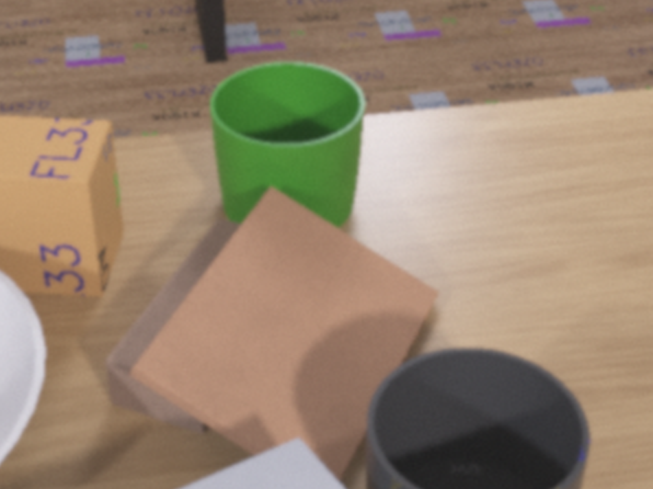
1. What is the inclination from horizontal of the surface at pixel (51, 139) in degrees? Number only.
0
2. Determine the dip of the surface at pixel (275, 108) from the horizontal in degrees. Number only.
87
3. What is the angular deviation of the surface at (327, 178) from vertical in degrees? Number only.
3
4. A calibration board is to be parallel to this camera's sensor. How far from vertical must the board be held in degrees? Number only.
39
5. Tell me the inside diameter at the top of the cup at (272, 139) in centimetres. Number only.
6.1
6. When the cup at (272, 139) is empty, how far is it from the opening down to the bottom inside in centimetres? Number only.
4.9
